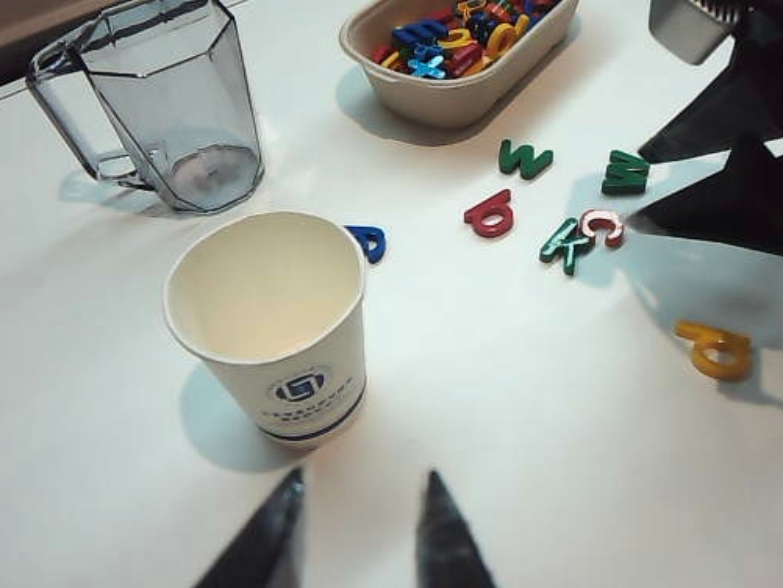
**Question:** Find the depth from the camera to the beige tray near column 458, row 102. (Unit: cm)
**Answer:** 41.8 centimetres

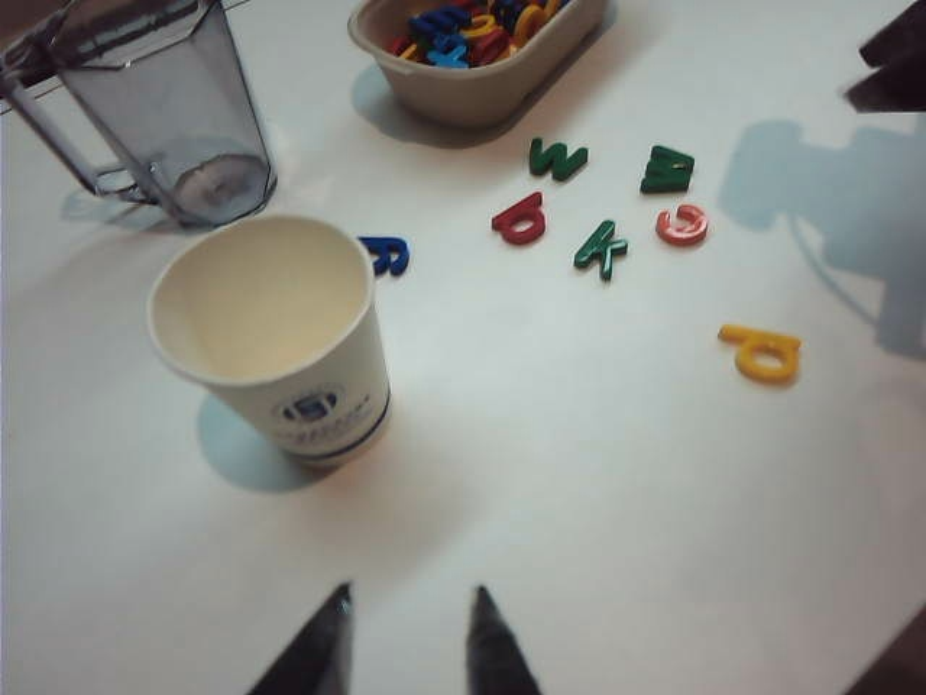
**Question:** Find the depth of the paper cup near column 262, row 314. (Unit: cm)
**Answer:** 25.9 centimetres

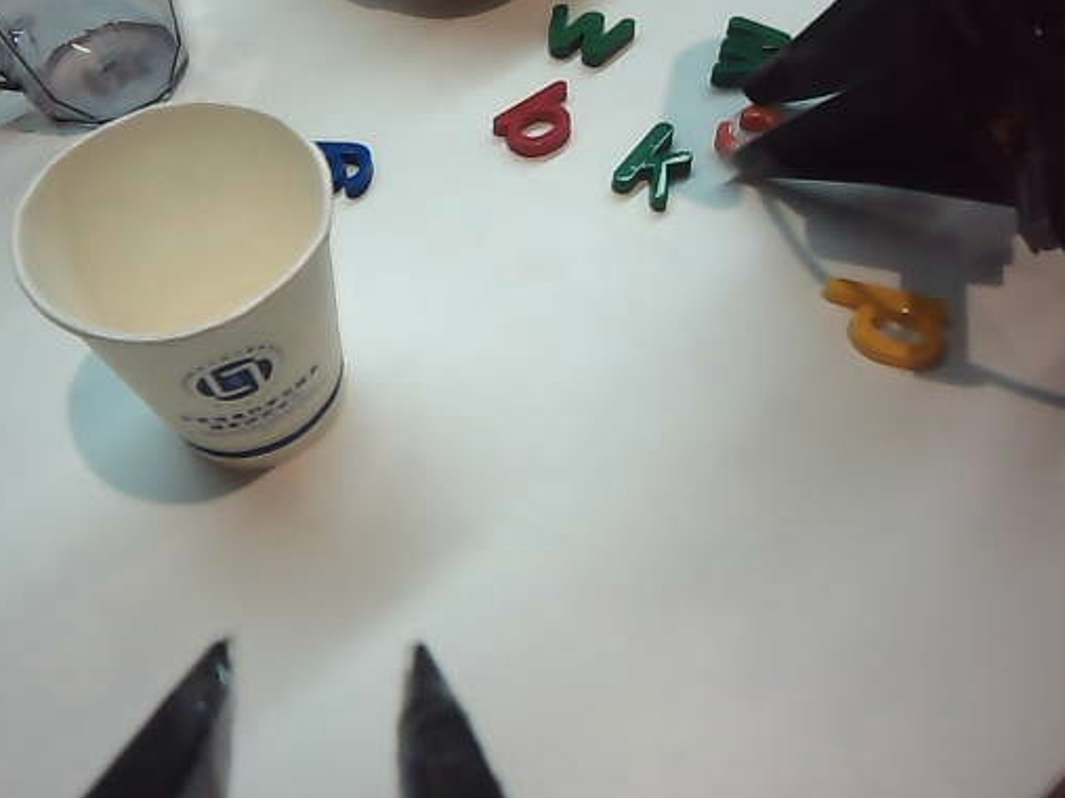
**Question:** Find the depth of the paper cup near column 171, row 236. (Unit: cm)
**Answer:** 26.2 centimetres

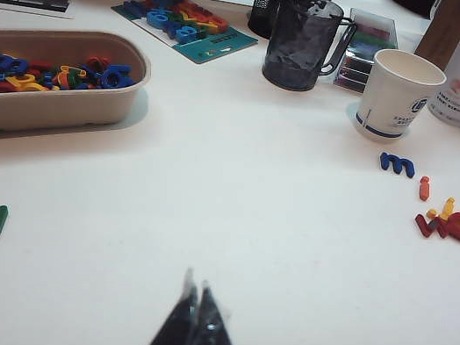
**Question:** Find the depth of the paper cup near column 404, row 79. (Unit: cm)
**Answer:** 39.3 centimetres

